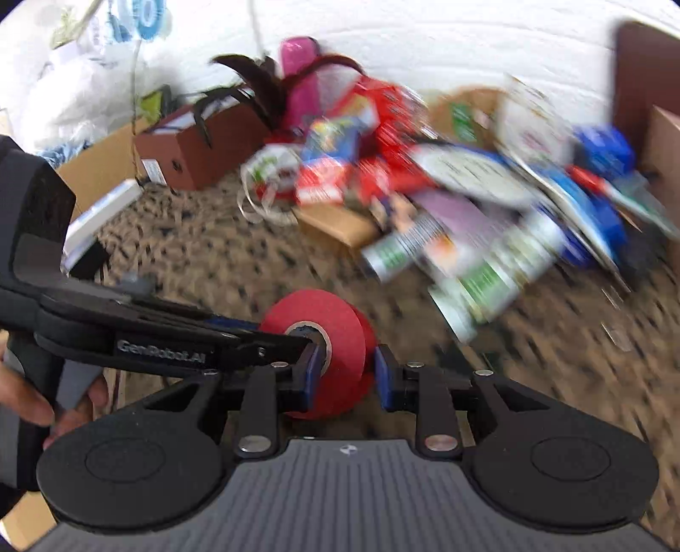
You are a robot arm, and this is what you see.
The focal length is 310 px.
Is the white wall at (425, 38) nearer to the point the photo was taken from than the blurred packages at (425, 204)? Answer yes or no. No.
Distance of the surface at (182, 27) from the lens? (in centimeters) 56.8
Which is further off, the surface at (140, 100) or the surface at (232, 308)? surface at (140, 100)
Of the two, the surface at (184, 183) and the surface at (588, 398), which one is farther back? surface at (184, 183)
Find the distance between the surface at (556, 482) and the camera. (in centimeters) 3.8
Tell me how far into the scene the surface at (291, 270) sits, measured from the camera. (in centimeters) 27.4
